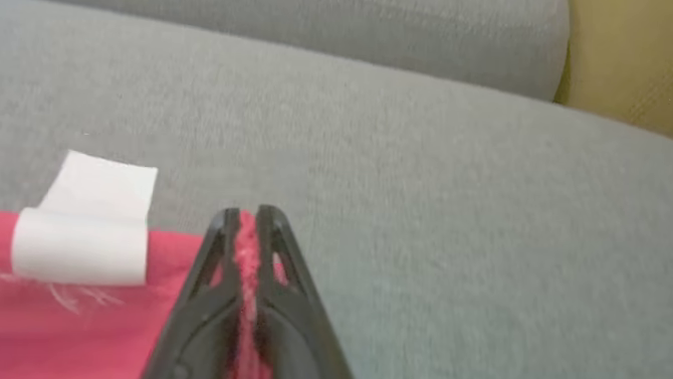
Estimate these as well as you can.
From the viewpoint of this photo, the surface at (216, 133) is 0.235 m away.
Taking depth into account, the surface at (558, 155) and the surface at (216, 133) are 0.187 m apart.
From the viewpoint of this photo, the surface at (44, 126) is 0.211 m away.
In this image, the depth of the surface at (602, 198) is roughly 0.280 m.
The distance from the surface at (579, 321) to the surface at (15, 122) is 0.262 m.
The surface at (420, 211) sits 0.238 m from the camera.
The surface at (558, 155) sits 0.295 m from the camera.
